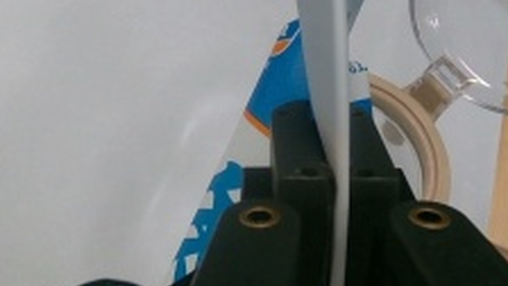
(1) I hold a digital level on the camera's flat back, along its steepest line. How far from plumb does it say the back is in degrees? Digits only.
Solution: 63
